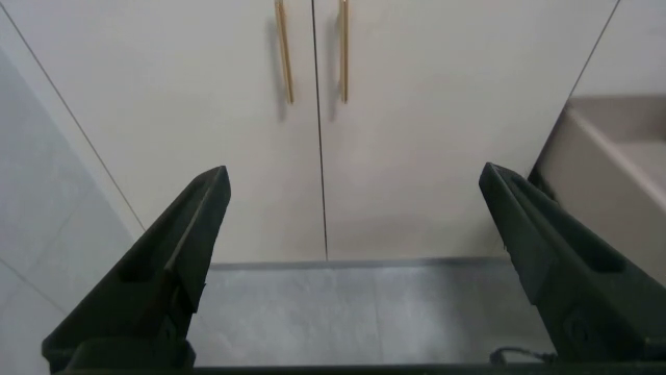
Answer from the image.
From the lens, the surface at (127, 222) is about 29 in away.
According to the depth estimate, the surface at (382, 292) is 34 in from the camera.
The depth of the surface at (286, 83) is 20 in.
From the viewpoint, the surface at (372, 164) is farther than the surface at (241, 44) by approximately 6 in.
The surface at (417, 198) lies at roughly 28 in from the camera.
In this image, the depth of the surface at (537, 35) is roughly 19 in.
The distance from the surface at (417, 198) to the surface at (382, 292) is 12 in.
